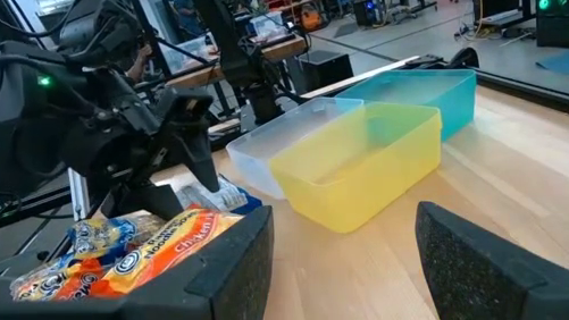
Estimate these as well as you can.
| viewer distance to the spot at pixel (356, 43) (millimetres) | 4930 |
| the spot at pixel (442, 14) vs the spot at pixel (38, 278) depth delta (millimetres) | 4642 |
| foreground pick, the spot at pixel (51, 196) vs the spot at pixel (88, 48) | spot at pixel (88, 48) |
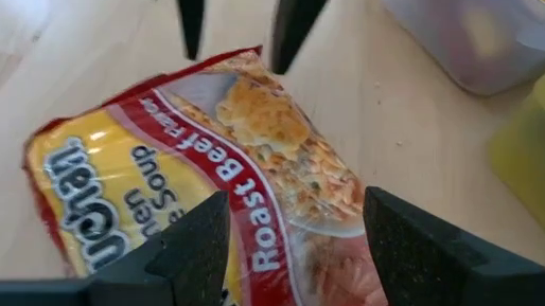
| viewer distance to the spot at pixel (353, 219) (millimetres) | 131 |
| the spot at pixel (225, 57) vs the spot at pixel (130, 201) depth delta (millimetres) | 42 |
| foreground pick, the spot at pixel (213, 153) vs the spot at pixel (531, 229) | spot at pixel (213, 153) |
